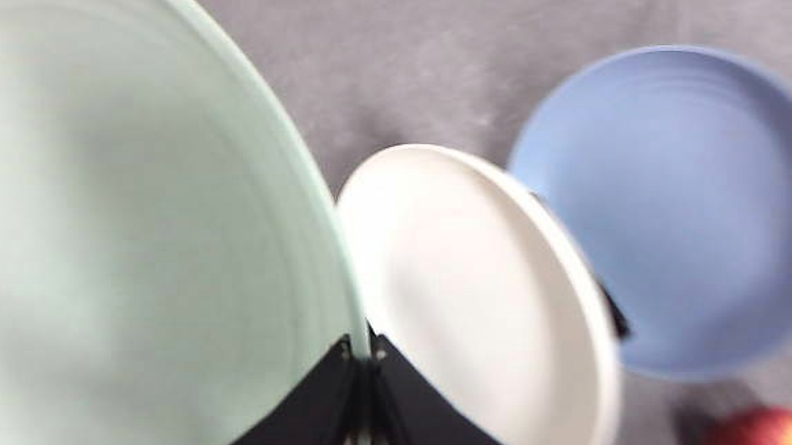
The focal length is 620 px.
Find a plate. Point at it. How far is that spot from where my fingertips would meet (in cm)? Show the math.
Where the fingertips would meet: pixel (362, 356), depth ≈ 13.3 cm
Plate: pixel (656, 153), depth ≈ 38.3 cm
Ahead = object depth - fingertip depth = 38.3 - 13.3 = 25.0 cm
Right of the fingertips ≈ 18.0 cm
Down from the fingertips ≈ -7.4 cm
Total distance = √(ahead² + right² + down²) = √(25.0² + 18.0² + (-7.4)²) = 31.7 cm
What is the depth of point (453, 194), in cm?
32.9
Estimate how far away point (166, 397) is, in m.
0.18
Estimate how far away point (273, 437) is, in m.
0.09
